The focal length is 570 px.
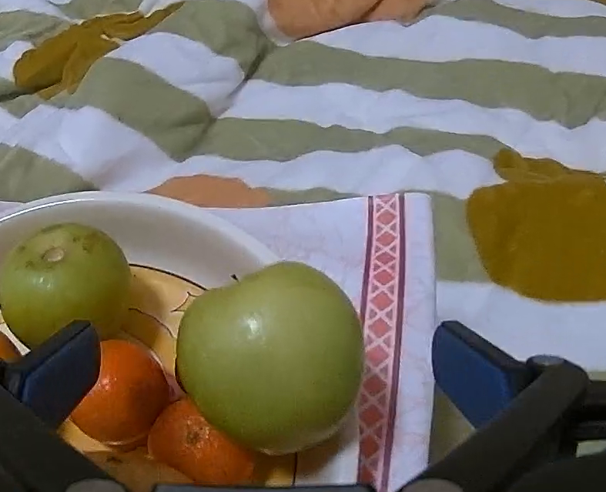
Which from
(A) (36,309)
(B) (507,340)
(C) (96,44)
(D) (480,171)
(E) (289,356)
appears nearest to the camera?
(E) (289,356)

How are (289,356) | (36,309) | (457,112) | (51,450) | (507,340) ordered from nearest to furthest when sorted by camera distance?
(51,450)
(289,356)
(36,309)
(507,340)
(457,112)

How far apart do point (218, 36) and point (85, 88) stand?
0.532ft

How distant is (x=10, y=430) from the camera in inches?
2.79

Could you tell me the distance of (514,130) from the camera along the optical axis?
547 mm

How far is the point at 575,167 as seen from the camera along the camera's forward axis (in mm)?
511

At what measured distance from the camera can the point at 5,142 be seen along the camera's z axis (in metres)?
0.529

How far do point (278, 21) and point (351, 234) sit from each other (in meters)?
0.461

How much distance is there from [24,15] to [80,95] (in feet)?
0.869

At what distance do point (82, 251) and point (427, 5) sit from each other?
0.626 metres

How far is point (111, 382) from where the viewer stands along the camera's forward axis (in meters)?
0.178

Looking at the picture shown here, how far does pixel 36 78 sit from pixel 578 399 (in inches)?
26.58

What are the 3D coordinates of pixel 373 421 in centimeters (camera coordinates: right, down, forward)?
(2.7, 6.5, 20.5)

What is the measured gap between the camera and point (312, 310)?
0.126m

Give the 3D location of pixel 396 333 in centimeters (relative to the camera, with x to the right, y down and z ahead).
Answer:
(3.8, 3.5, 22.8)

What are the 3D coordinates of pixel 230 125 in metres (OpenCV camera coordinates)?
(-0.074, -0.125, 0.583)

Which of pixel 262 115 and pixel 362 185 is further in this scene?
pixel 262 115

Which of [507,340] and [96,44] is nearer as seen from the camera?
[507,340]

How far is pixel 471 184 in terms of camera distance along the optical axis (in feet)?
1.455

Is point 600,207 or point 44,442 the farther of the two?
point 600,207

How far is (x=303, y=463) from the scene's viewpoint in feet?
0.569

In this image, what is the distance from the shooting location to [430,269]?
24.6 centimetres

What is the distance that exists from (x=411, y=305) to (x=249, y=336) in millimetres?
126
